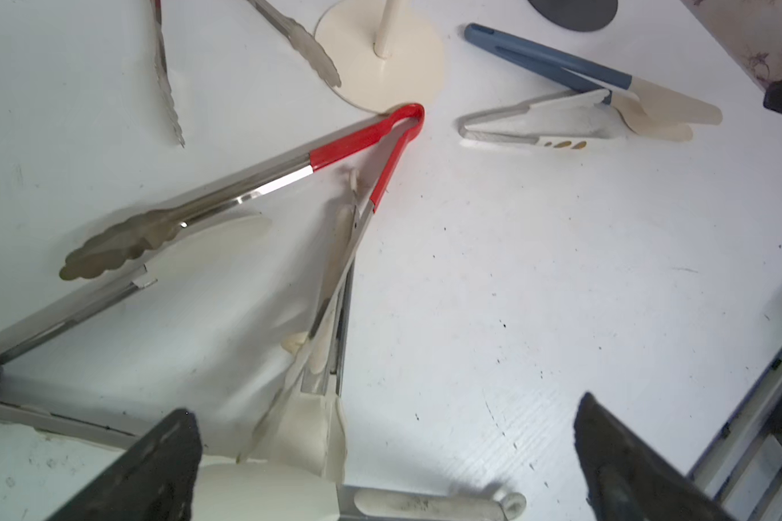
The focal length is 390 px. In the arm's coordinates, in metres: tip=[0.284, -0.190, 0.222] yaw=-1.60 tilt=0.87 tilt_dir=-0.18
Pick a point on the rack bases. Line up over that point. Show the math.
Rack bases: pixel (382, 55)
Going straight down, the gripper lands at: (341, 392)
Error right in the image ≈ 0.029 m
Error up in the image ≈ 0.293 m
Image right, in the arm's axes = (cos(yaw), sin(yaw)) = (cos(-1.60), sin(-1.60)) = (-0.029, -1.000)
Image up, in the arm's axes = (-sin(yaw), cos(yaw)) = (1.000, -0.029)
Move = error right × image right + error up × image up = 0.029 × (-0.029, -1.000) + 0.293 × (1.000, -0.029) = (0.292, -0.037) m
Target = tip + move = (0.284, -0.190) + (0.292, -0.037) = (0.576, -0.227) m
Length of the move = √(0.292² + (-0.037)²) = 0.294 m
Lined up to begin with (within 0.02 m)? 0.294 ≥ 0.02, so no
